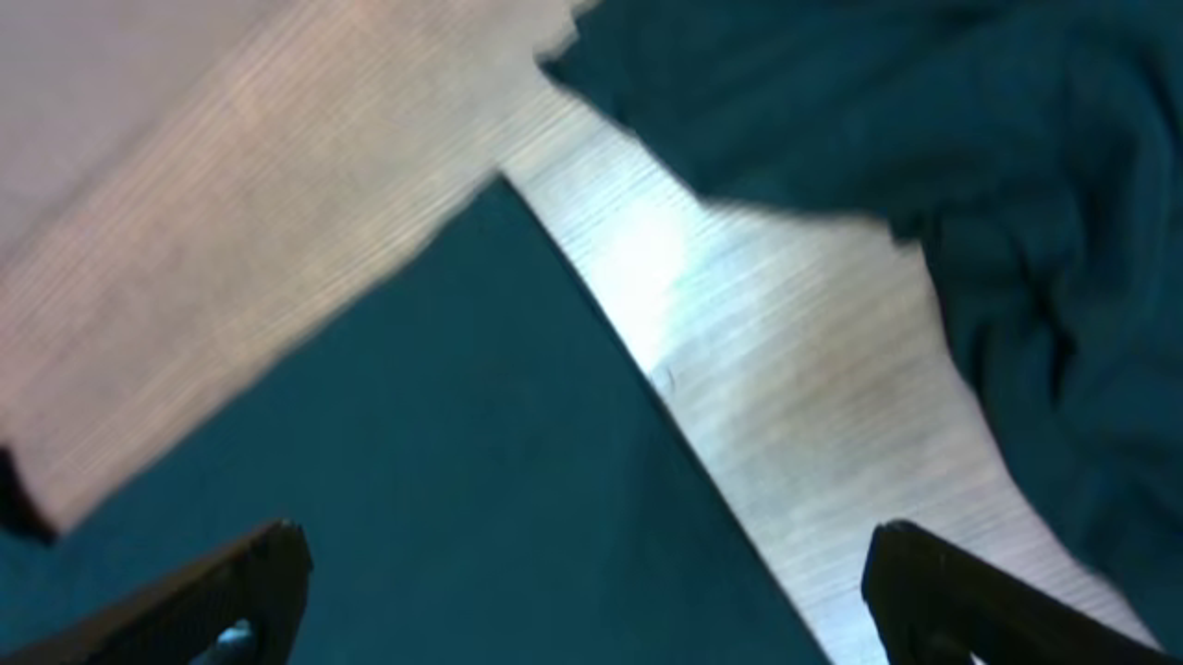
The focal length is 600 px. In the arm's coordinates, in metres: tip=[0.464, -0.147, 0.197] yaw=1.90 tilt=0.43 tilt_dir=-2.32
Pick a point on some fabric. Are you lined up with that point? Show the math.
Fabric: at (967, 117)
Spot straight below the gripper: (677, 382)
Gap right in the picture ≈ 0.118 m
Gap up in the picture ≈ 0.115 m
Picture right, in the arm's axes = (cos(yaw), sin(yaw)) = (cos(1.90), sin(1.90)) = (-0.323, 0.946)
Picture up, in the arm's axes = (-sin(yaw), cos(yaw)) = (-0.946, -0.323)
Move = gap right × picture right + gap up × picture up = 0.118 × (-0.323, 0.946) + 0.115 × (-0.946, -0.323) = (-0.147, 0.074) m
Target = tip + move = (0.464, -0.147) + (-0.147, 0.074) = (0.317, -0.073) m
Distance to move = √((-0.147)² + 0.074²) = 0.165 m
Lined up (within 0.02 m)? 0.165 ≥ 0.02, so no
